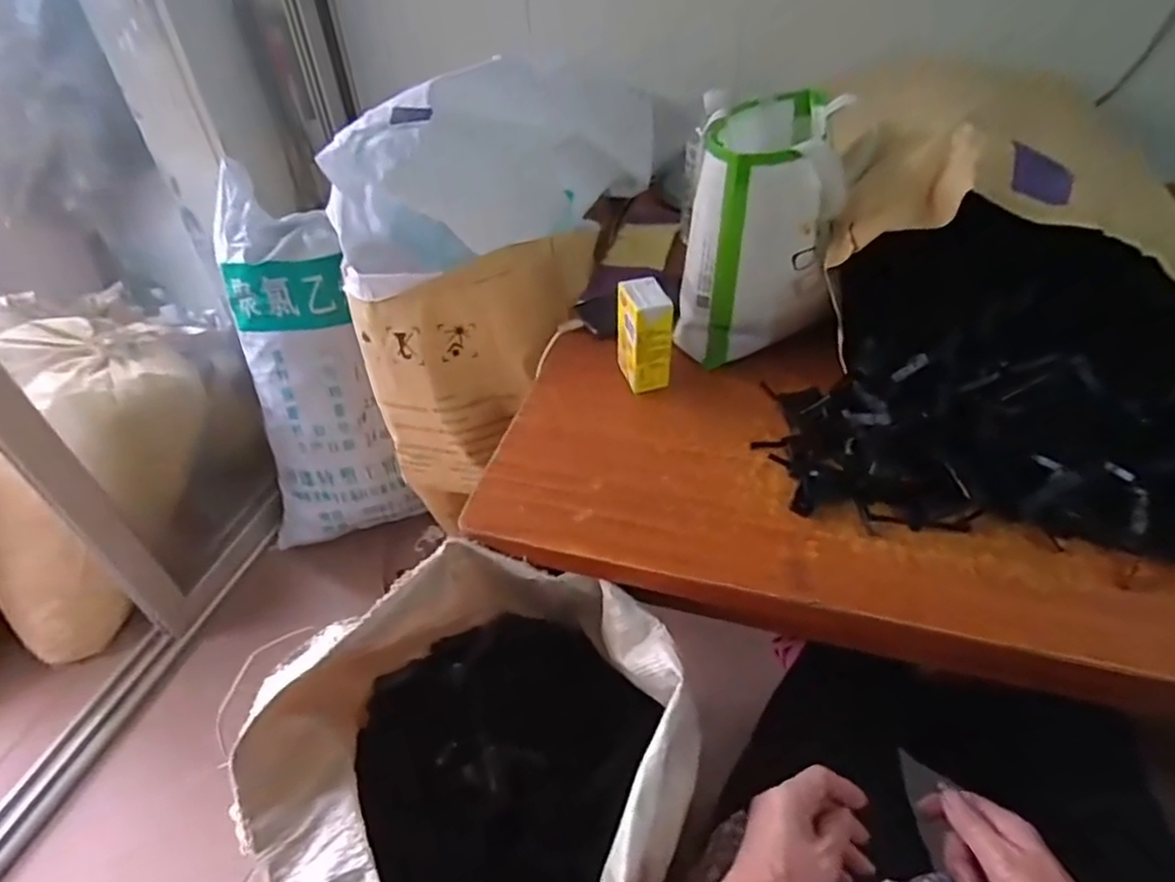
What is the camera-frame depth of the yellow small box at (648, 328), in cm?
72.0
